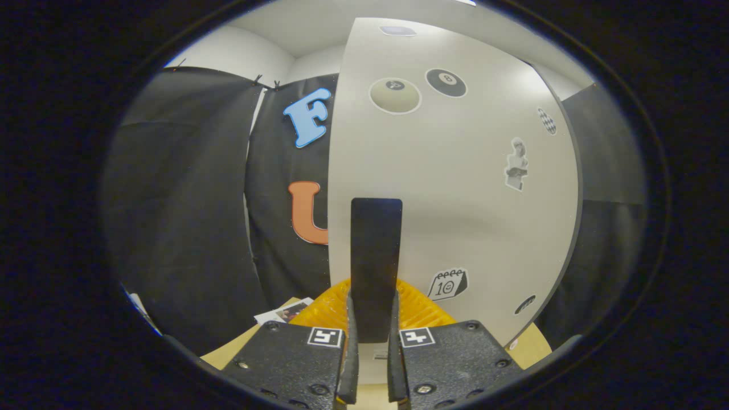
Depth comparison of the white cabinet door seen at column 455, row 188 and the spot at pixel column 274, row 285: the farther is the spot at pixel column 274, row 285.
Depth comparison of the black billiard ball seen at column 446, row 82 and the spot at pixel column 282, row 163: the farther is the spot at pixel column 282, row 163.
Depth comparison of the calendar sticker seen at column 448, row 283 and the spot at pixel column 322, row 209: the farther is the spot at pixel column 322, row 209.
Measured from the camera, the pale ball sticker seen at column 395, row 94 is 156 mm away.
Relative to the camera, the spot at pixel column 492, row 115 sits at a depth of 154 mm.
The camera is separated from the spot at pixel column 352, row 130 by 162 mm.
In this image, the depth of the spot at pixel column 432, row 230 is roughly 171 mm.
The Euclidean distance from the white cabinet door seen at column 455, row 188 to the pale ball sticker seen at column 395, row 94 measures 127 mm.
